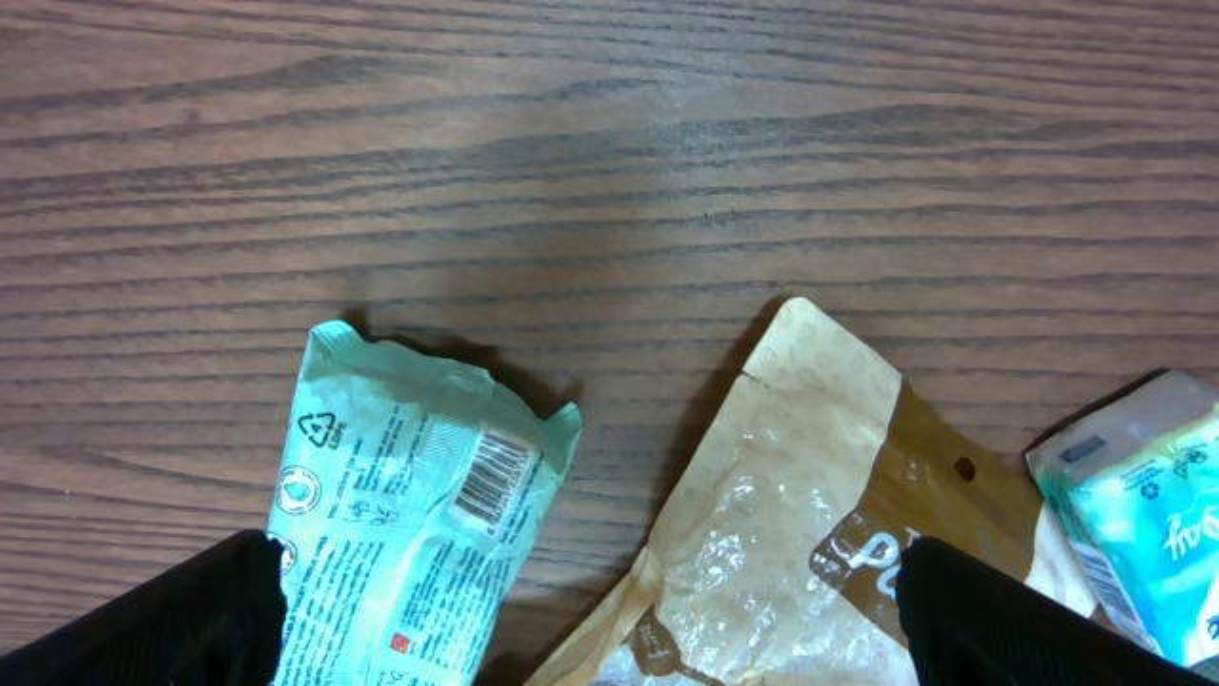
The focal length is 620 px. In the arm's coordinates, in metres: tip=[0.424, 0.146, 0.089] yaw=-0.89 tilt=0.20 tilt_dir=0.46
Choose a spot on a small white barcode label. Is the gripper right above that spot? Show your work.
Small white barcode label: at (505, 454)
Going straight down, the gripper lands at: (591, 385)
Error right in the picture ≈ -0.024 m
Error up in the picture ≈ -0.013 m
Picture right, in the arm's axes = (cos(yaw), sin(yaw)) = (cos(-0.89), sin(-0.89)) = (0.629, -0.777)
Picture up, in the arm's axes = (-sin(yaw), cos(yaw)) = (0.777, 0.629)
Move = error right * picture right + error up * picture up = -0.024 * (0.629, -0.777) + (-0.013) * (0.777, 0.629) = (-0.025, 0.010) m
Target = tip + move = (0.424, 0.146) + (-0.025, 0.010) = (0.399, 0.156) m
Length of the move = sqrt((-0.025)^2 + 0.010^2) = 0.027 m
Lined up (within 0.02 m)? 0.027 >= 0.02, so no
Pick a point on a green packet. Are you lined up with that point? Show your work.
Green packet: at (425, 460)
Going straight down, the gripper lands at: (591, 385)
Error right in the picture ≈ -0.045 m
Error up in the picture ≈ -0.014 m
Picture right, in the arm's axes = (cos(yaw), sin(yaw)) = (cos(-0.89), sin(-0.89)) = (0.629, -0.777)
Picture up, in the arm's axes = (-sin(yaw), cos(yaw)) = (0.777, 0.629)
Move = error right * picture right + error up * picture up = -0.045 * (0.629, -0.777) + (-0.014) * (0.777, 0.629) = (-0.039, 0.026) m
Target = tip + move = (0.424, 0.146) + (-0.039, 0.026) = (0.385, 0.172) m
Length of the move = sqrt((-0.039)^2 + 0.026^2) = 0.047 m
Lined up (within 0.02 m)? 0.047 >= 0.02, so no
